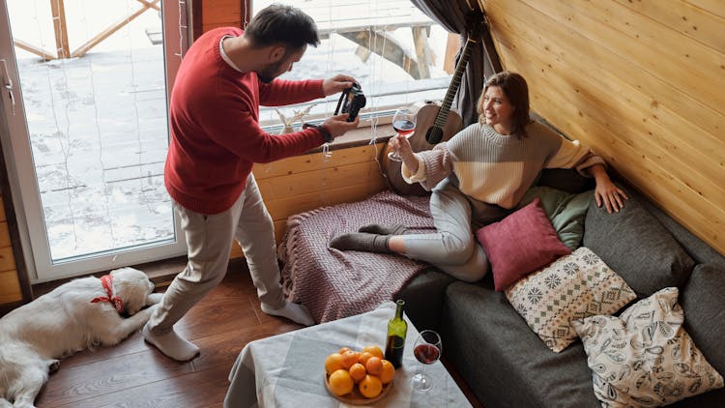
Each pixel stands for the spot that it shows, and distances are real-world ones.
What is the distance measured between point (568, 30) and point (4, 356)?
2.33 m

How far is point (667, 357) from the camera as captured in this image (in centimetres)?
232

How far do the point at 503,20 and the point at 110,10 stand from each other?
1572 millimetres

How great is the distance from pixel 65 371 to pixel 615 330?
2.10m

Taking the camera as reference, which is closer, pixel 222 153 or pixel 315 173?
pixel 222 153

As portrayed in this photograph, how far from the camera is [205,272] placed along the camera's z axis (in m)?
2.68

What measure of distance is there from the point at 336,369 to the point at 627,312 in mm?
1115

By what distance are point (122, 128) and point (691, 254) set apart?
2308 mm

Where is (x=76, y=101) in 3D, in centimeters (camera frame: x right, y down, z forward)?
(-114, -41, 281)

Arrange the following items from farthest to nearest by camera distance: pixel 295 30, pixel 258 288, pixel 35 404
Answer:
pixel 258 288
pixel 35 404
pixel 295 30

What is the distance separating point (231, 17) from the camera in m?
2.85

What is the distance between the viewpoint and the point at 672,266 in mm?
2471

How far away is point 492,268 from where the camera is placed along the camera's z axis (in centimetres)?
288

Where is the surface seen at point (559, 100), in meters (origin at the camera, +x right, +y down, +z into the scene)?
(0.83, -0.44, 2.95)

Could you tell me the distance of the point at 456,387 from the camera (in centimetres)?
222

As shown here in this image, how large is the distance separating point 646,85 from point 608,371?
0.95 meters

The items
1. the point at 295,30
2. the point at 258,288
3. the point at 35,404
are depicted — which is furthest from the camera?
the point at 258,288

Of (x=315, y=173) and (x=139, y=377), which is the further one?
(x=315, y=173)

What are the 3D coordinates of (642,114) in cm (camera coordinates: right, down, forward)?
(95, -30, 238)

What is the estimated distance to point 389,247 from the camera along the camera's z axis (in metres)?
3.04

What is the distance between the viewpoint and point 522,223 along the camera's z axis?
2.86m

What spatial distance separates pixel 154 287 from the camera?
126 inches

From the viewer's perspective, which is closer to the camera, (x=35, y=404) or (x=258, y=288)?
(x=35, y=404)
